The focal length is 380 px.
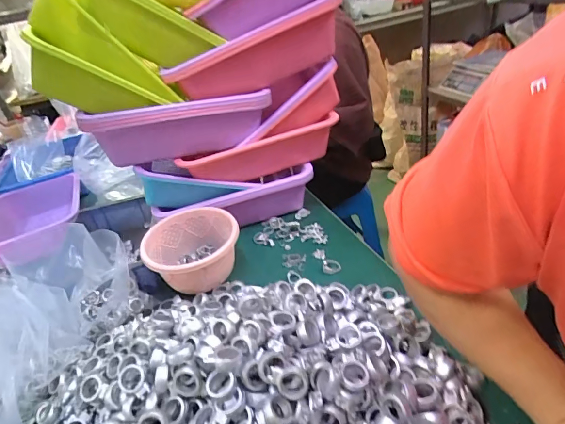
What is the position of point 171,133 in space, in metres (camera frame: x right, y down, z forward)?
(-0.172, -0.121, 0.593)

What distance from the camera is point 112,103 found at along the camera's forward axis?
58.2cm

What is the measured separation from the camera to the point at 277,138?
2.075 ft

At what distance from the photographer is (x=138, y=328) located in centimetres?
43.4

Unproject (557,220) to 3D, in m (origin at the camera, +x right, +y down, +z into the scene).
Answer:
(0.144, 0.004, 0.200)

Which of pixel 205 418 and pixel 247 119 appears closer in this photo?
pixel 205 418

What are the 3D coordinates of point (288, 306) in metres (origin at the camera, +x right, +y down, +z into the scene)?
(0.006, 0.097, 0.392)

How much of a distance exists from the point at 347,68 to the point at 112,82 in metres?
0.510

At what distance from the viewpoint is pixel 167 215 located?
65.9 cm

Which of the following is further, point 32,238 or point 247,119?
point 32,238

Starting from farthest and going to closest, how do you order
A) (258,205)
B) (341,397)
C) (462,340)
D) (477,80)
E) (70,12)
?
(477,80) → (258,205) → (70,12) → (462,340) → (341,397)

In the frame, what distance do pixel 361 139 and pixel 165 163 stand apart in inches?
20.29

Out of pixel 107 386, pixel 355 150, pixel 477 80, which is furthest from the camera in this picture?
pixel 477 80

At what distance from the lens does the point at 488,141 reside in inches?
8.19

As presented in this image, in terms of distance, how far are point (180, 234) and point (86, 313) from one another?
188mm

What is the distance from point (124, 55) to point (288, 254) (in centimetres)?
39.4

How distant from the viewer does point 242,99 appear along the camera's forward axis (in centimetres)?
57.7

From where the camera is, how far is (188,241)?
2.179 feet

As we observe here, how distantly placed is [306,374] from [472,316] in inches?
6.37

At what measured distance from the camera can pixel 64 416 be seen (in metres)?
0.421

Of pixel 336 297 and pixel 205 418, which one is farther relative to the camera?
pixel 336 297

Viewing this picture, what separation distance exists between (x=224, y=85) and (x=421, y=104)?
1184mm

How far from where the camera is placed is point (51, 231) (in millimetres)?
746
